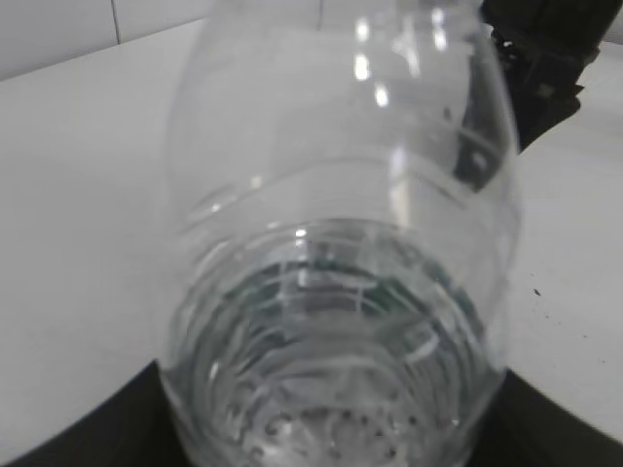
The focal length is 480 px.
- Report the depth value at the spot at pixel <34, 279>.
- 8.1 inches.
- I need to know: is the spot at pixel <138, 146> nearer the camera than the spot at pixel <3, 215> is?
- Nope.
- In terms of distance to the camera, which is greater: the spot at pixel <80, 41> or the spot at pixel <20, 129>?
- The spot at pixel <80, 41>.
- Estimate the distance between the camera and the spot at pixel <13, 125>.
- 11.9 inches.
